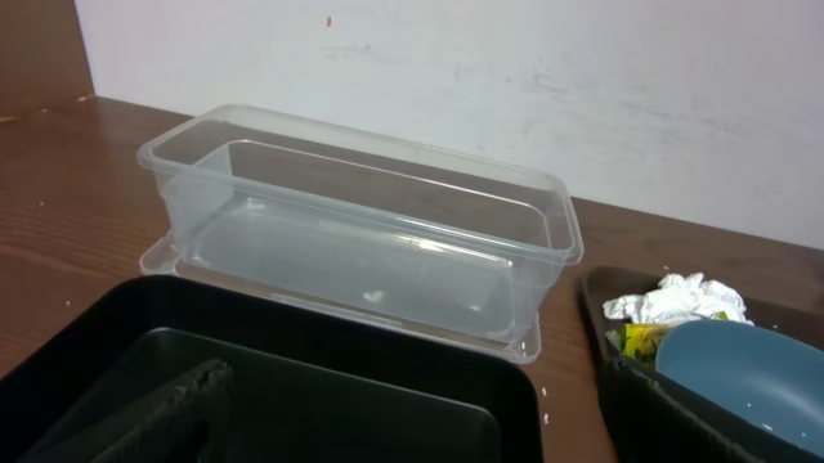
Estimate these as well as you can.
**Question:** how far are the fingertips from the small light-blue bowl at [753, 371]? Round it.
**Answer:** 35 cm

**Question:** How should I move — left/right, up/down — so the gripper aims at the black tray at [358, 392]? Round it.
**Answer:** 4 cm left, 15 cm down

**Question:** How far does the TCP still need to travel forward to reach the level of the black tray at [358, 392]? Round it.
**Answer:** 13 cm

